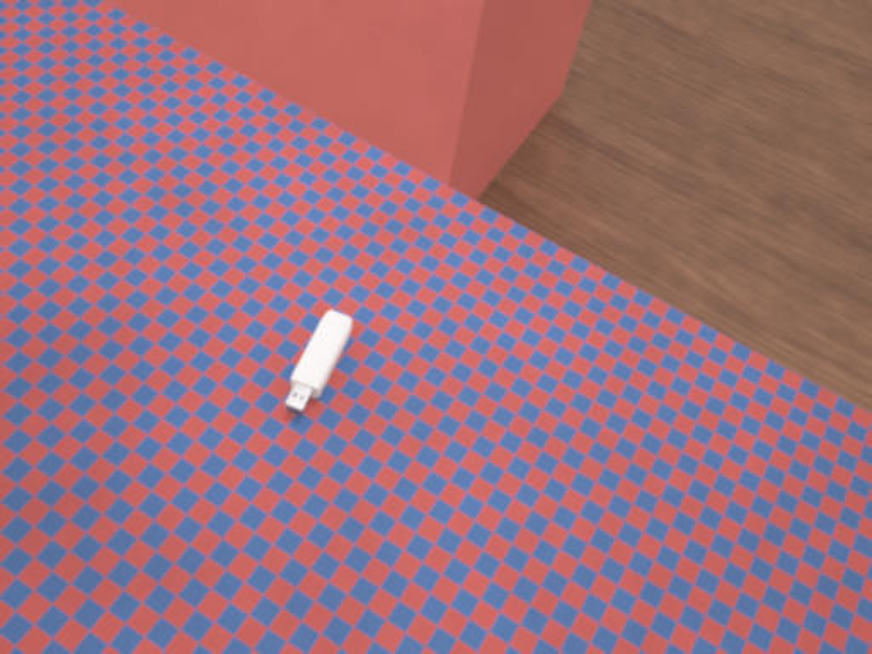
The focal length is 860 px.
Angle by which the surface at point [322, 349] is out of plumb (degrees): 89
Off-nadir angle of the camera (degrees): 34
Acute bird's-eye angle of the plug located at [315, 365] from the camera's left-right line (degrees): 71
